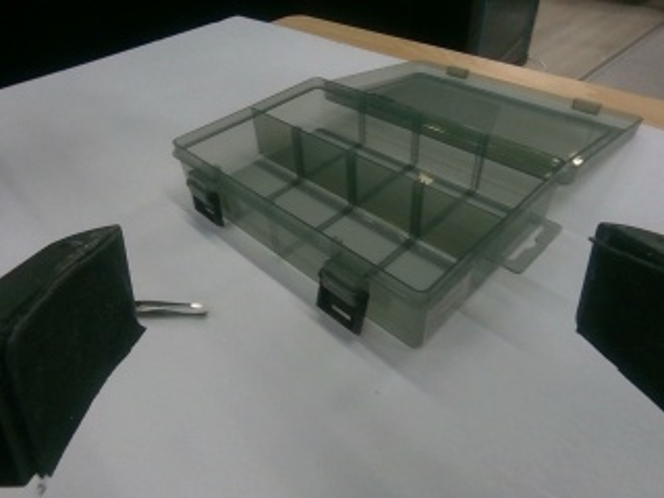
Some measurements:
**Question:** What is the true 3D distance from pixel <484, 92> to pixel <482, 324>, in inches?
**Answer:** roughly 9.8 in

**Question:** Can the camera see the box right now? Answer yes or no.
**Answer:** Yes

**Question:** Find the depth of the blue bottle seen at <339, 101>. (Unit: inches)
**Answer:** The camera can't see the blue bottle from here.

